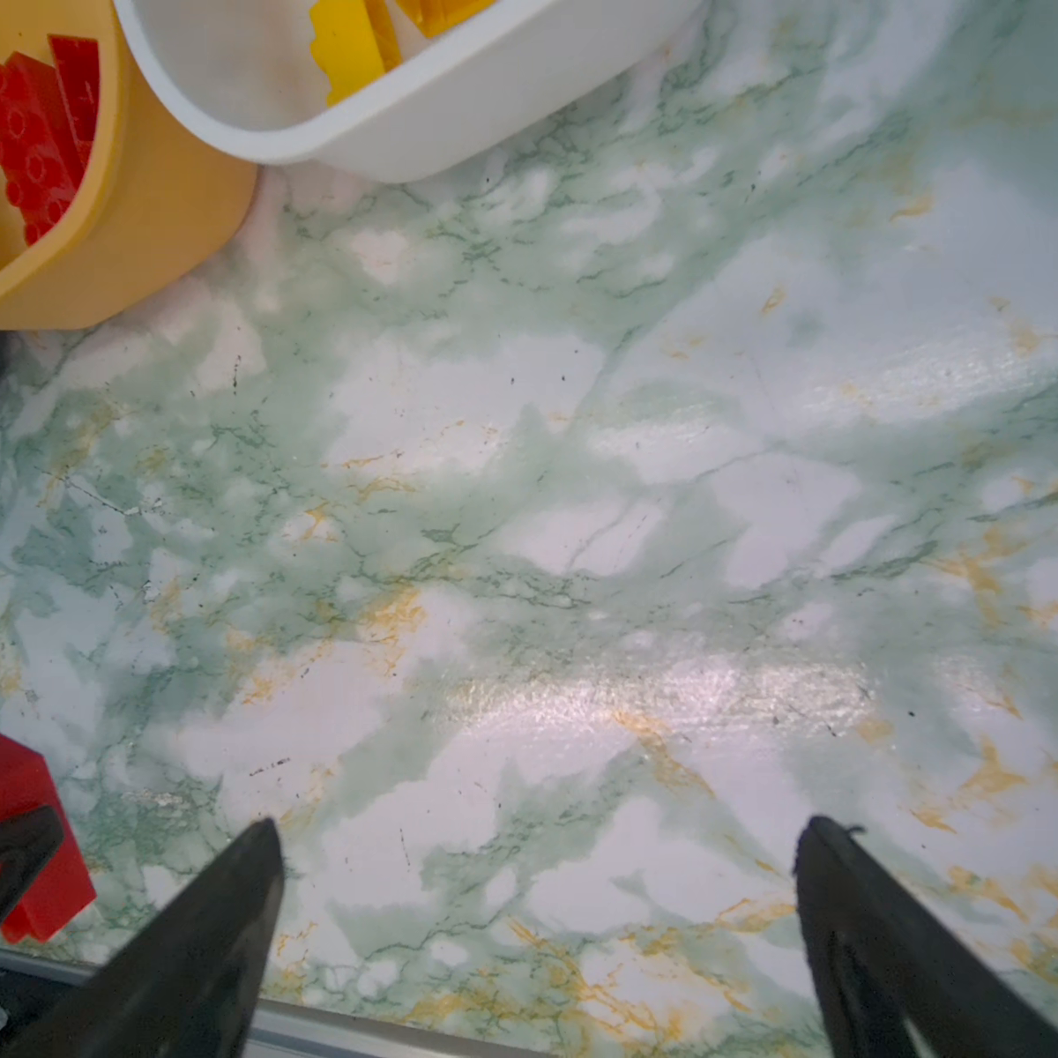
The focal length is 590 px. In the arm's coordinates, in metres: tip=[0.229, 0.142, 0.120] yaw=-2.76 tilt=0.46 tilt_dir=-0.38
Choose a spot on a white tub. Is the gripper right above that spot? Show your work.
White tub: pixel (234, 75)
Spot straight below the gripper: (637, 628)
Gap right in the picture ≈ -0.112 m
Gap up in the picture ≈ 0.155 m
Picture right, in the arm's axes = (cos(yaw), sin(yaw)) = (cos(-2.76), sin(-2.76)) = (-0.928, -0.372)
Picture up, in the arm's axes = (-sin(yaw), cos(yaw)) = (0.372, -0.928)
Move = gap right × picture right + gap up × picture up = -0.112 × (-0.928, -0.372) + 0.155 × (0.372, -0.928) = (0.162, -0.102) m
Target = tip + move = (0.229, 0.142) + (0.162, -0.102) = (0.391, 0.040) m
Length of the move = √(0.162² + (-0.102)²) = 0.191 m
Lined up (within 0.02 m)? 0.191 ≥ 0.02, so no
